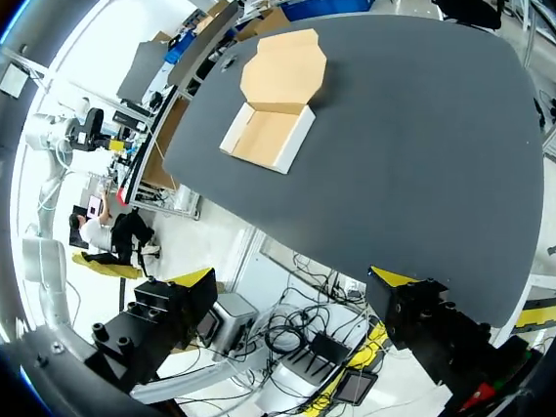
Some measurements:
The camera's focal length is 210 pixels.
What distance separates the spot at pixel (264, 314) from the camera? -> ~42.5 inches.
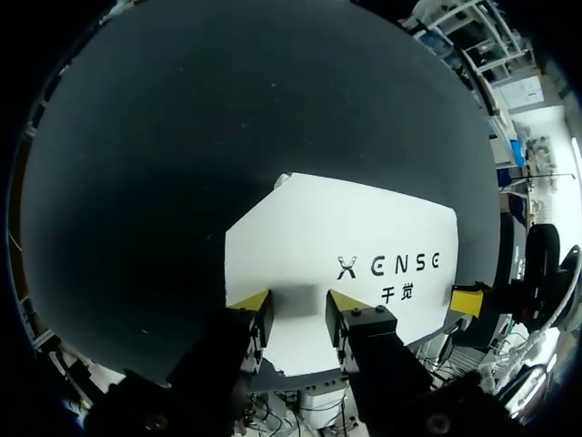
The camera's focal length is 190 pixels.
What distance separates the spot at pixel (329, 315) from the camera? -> ~4.1 inches.
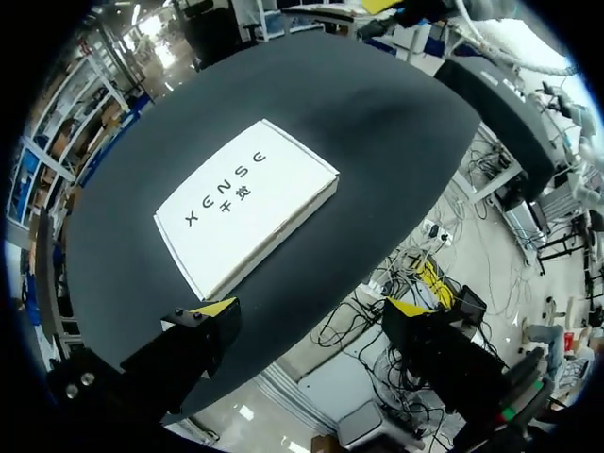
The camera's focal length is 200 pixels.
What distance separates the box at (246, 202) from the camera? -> ~7.9 inches.
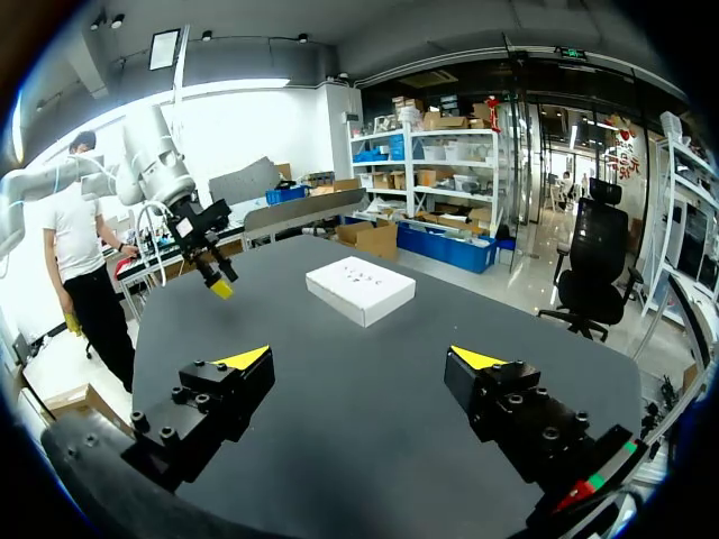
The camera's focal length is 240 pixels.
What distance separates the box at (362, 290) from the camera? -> ~17.7 inches.
